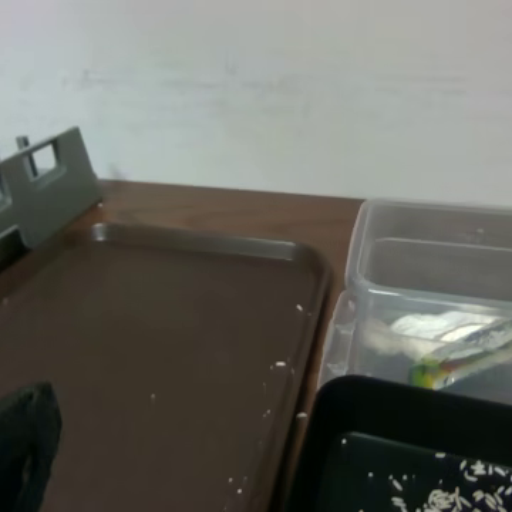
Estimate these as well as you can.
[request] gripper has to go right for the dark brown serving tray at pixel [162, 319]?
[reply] No
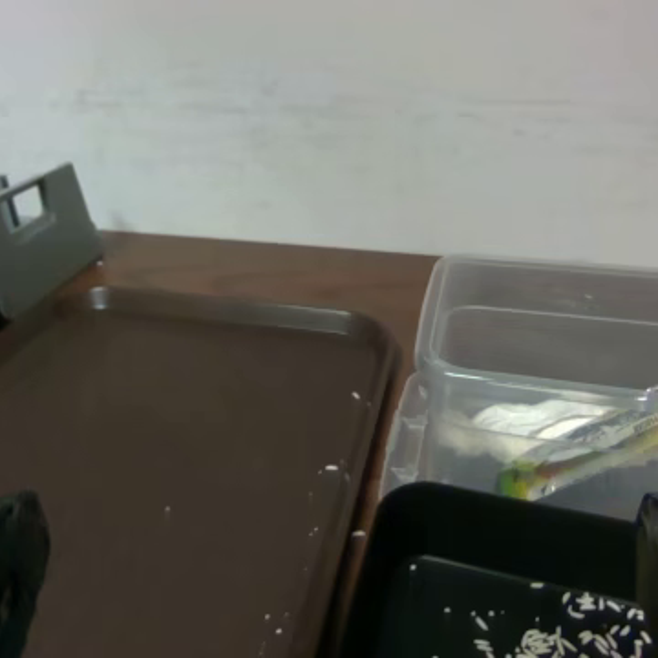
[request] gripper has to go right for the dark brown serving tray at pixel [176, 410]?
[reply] No
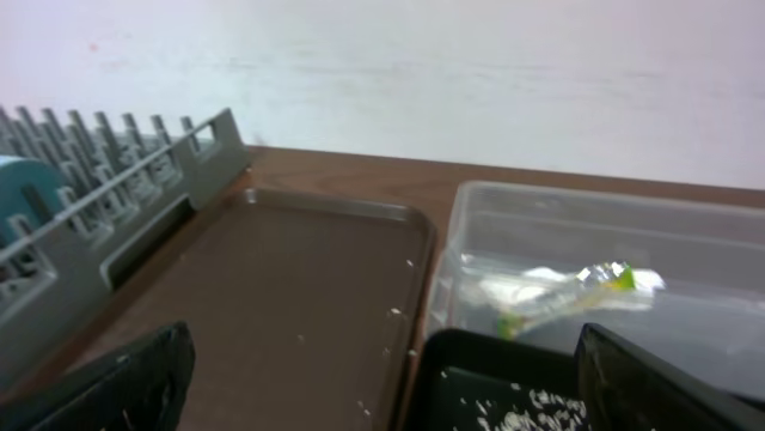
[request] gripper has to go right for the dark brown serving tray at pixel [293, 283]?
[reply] No
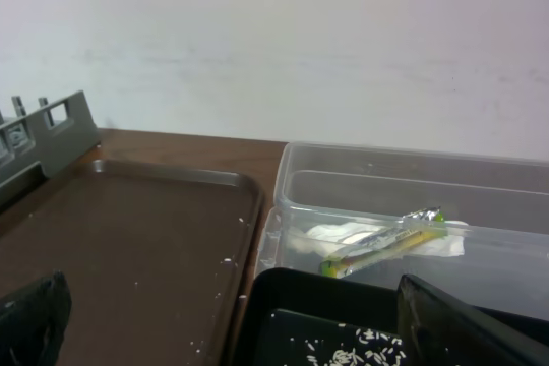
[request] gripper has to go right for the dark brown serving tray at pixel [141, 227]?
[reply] No
